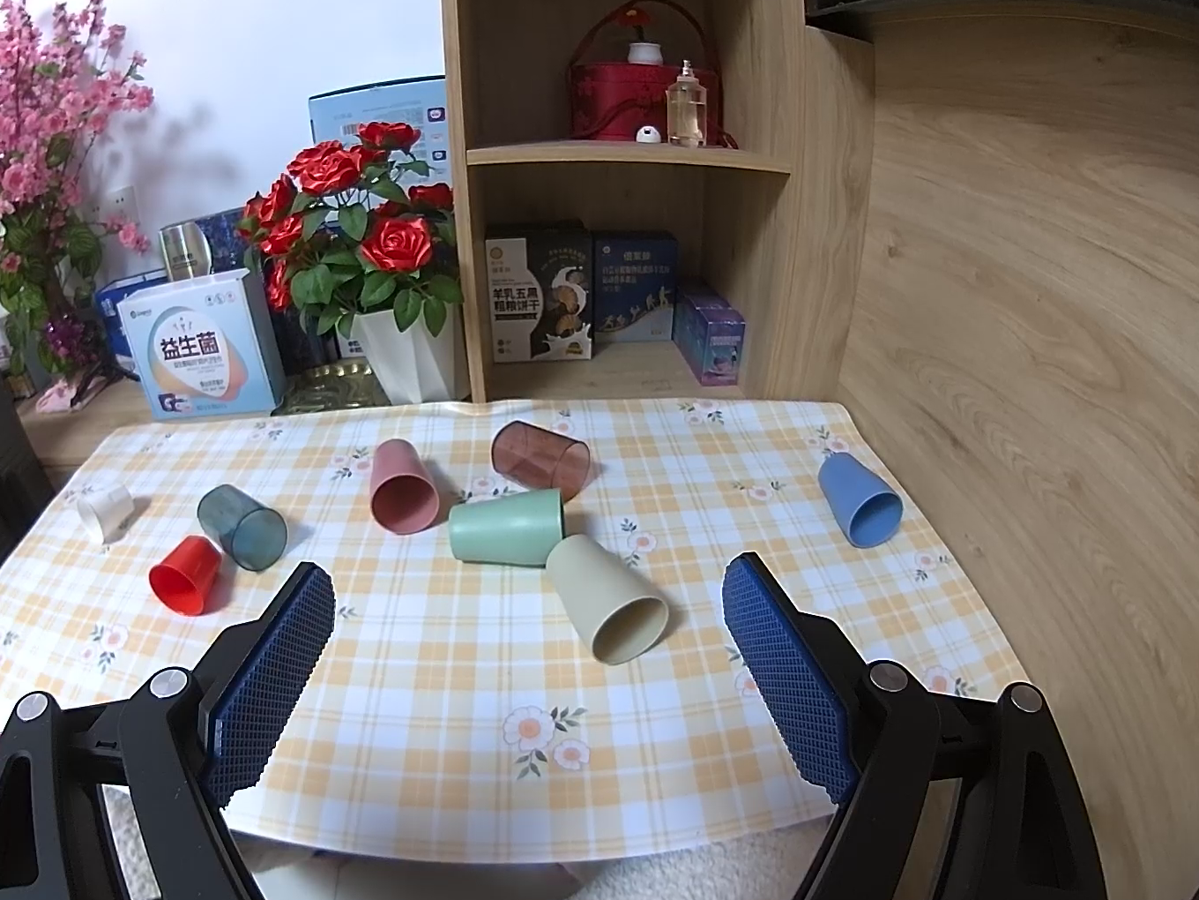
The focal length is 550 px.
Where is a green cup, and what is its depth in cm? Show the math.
Position in the image: (505, 531)
Endpoints: (449, 533), (562, 527)
Span in pixels = √((562 − 449)² + (533 − 527)²) = 113 px
True span ≈ 10.6 cm
Distance = focal length × true span / span in pixels = 550 × 10.6 / 113 = 51.6 cm
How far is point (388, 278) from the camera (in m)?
0.627
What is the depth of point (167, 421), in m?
0.862
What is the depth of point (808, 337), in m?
0.704
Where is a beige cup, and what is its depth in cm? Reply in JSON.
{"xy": [613, 606], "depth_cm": 38.6}
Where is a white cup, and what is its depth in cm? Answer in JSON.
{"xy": [103, 511], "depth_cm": 52.9}
